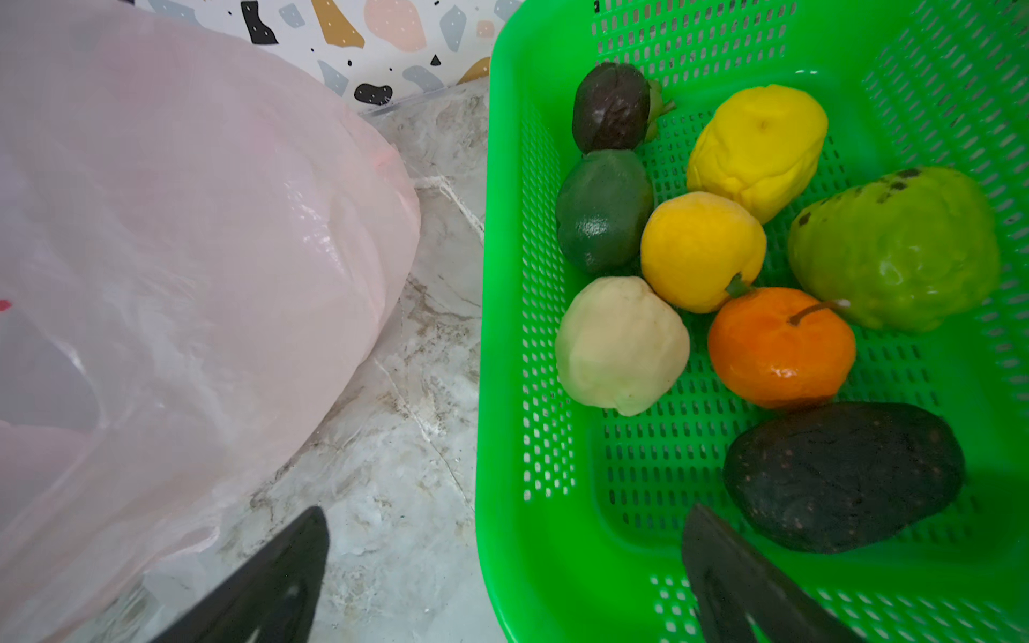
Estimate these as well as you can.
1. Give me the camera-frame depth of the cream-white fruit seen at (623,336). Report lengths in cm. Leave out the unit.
17.5
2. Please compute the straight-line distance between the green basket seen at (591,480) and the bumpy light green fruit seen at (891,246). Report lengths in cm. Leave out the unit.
17.9
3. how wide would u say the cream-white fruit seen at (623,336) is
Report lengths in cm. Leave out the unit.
6.7
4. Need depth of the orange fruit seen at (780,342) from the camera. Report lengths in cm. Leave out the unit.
17.3
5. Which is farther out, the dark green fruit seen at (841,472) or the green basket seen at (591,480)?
green basket
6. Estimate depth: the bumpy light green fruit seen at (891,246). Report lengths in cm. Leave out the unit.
15.9
